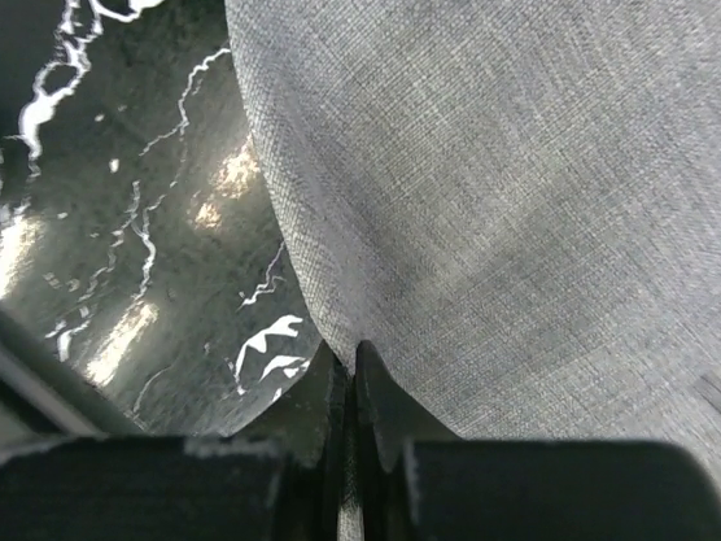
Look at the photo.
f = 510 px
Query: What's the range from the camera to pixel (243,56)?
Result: I'd say 13.1 centimetres.
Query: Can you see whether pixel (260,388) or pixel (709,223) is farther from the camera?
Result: Pixel (260,388) is more distant.
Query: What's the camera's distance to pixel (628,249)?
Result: Estimated at 13.7 centimetres.
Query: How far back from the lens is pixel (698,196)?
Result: Approximately 13.2 centimetres.
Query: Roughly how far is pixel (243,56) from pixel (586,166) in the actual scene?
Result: Around 9.4 centimetres, point to point.
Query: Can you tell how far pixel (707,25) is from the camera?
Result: Depth: 12.2 centimetres.
